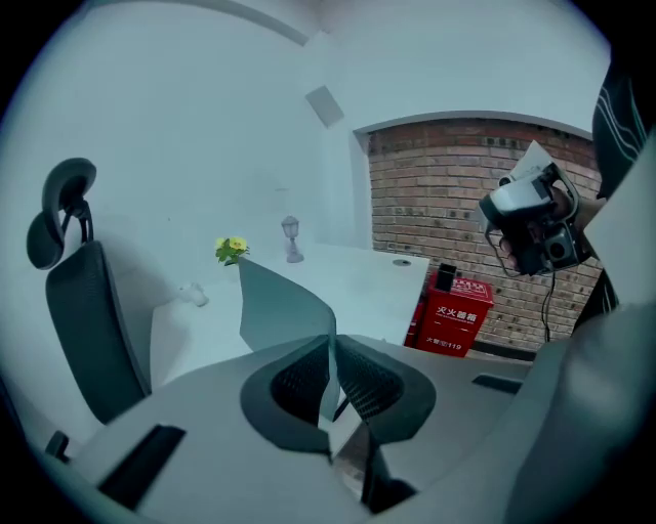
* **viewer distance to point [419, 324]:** 84.6 centimetres.
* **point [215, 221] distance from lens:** 46.0 centimetres.
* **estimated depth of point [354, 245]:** 93.5 centimetres.
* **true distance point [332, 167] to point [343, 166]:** 7.7 centimetres.
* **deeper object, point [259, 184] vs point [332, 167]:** Point [332, 167].
